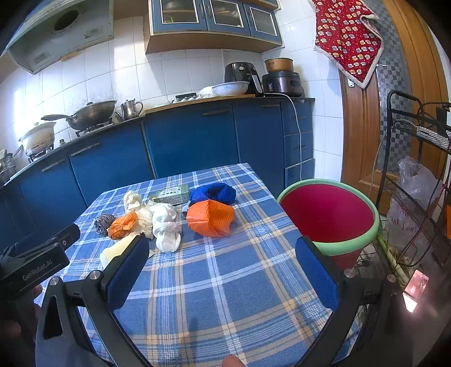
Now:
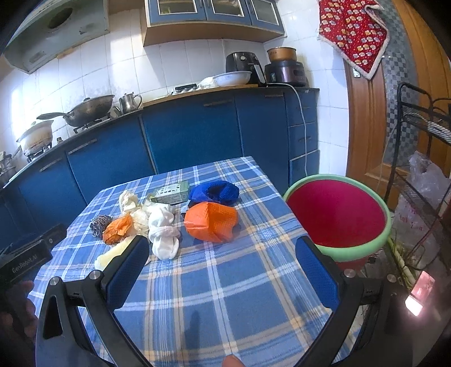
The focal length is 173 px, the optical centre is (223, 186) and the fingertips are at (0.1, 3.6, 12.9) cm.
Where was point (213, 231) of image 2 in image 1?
[212, 226]
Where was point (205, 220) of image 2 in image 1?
[206, 215]
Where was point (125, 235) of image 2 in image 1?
[130, 229]
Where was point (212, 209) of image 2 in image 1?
[212, 206]
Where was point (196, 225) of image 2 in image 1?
[197, 220]
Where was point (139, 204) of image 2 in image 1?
[142, 204]
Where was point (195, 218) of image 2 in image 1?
[196, 213]
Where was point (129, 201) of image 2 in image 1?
[133, 201]
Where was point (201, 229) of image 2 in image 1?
[202, 223]
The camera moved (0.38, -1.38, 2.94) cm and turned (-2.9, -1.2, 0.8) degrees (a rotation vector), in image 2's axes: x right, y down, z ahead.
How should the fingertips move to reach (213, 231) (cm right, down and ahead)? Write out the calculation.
In image 1: (212, 226)
Lens distortion: too large to triangulate
Estimated depth ~ 21.8 cm
Right of the camera = (x - centre x) * depth / focal length = (213 - 223) * 21.8 / 173 = -1.3 cm
Down from the camera = (y - centre y) * depth / focal length = (231 - 186) * 21.8 / 173 = 5.7 cm
From the fingertips = (right, down, depth) - fingertips = (-1.3, 5.7, 21.8) - (0.1, 3.6, 12.9) = (-1.4, 2.1, 8.9) cm
Between the fingers? no
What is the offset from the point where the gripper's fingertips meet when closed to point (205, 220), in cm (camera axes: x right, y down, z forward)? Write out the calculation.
In image 1: (206, 215)
Lens distortion: small
Corrected for the turn = (206, 215) rotated by (2.9, 1.2, -0.8) degrees = (210, 206)
Disparity in y = 206 - 220 = -14 px
Pixels from centre = 206 - 186 = 20 px
Depth = (focal length * move down - pixels from centre * move ahead) / disparity = (173 * (-1.38) - 20 * 2.94) / (-14) = (-238.74 - 58.8) / (-14) = -297.54 / (-14) = 21.3 cm
Right of the camera = (x - centre x) * depth / focal length = (205 - 223) * 21.3 / 173 = -2.2 cm
Down from the camera = (y - centre y) * depth / focal length = (220 - 186) * 21.3 / 173 = 4.2 cm
From the fingertips = (right, down, depth) - fingertips = (-2.2, 4.2, 21.3) - (0.1, 3.6, 12.9) = (-2.3, 0.6, 8.4) cm
Between the fingers? no
